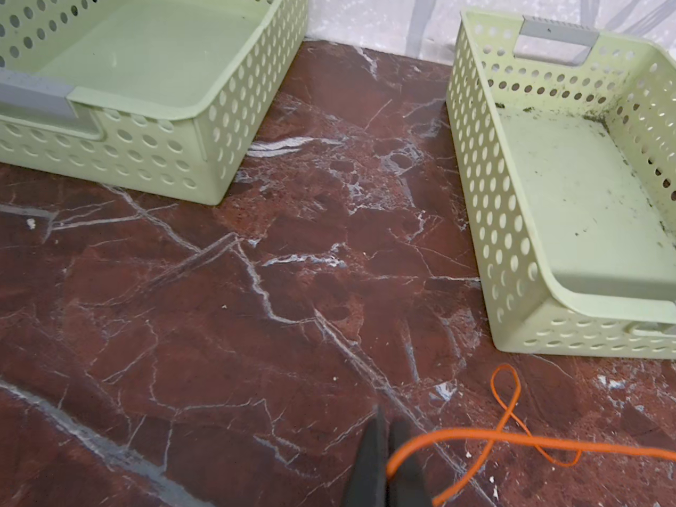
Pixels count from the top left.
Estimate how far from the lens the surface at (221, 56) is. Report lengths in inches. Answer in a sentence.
The z-distance from the camera to the surface at (221, 56) is 14.6 inches.

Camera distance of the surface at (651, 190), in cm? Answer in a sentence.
In camera coordinates, the surface at (651, 190) has a depth of 30.1 centimetres.

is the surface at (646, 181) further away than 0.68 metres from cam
No

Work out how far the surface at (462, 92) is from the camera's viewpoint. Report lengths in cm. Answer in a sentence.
Along the camera's viewing axis, the surface at (462, 92) is 30.7 centimetres out.

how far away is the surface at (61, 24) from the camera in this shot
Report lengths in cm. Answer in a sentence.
The z-distance from the camera to the surface at (61, 24) is 34.9 centimetres.

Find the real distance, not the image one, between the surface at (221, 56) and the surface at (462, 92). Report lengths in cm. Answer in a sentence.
The distance of the surface at (221, 56) from the surface at (462, 92) is about 24.2 centimetres.

